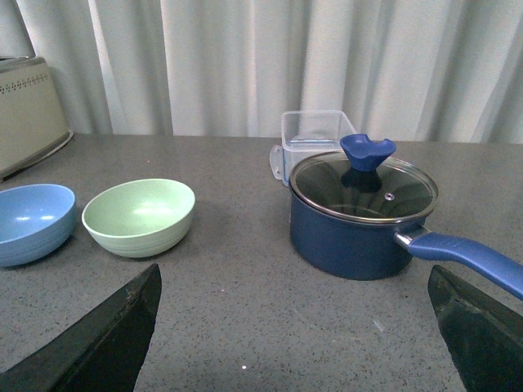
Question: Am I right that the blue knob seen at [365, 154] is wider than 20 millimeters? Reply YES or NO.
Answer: YES

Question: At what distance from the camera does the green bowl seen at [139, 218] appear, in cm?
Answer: about 45.7 centimeters

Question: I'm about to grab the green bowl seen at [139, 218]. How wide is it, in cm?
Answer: about 12.8 centimeters

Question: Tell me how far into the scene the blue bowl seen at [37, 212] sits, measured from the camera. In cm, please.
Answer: about 45.0 centimeters

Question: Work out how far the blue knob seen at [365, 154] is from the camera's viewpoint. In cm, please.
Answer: about 35.4 centimeters

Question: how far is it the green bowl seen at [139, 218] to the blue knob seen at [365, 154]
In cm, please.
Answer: about 31.3 centimeters

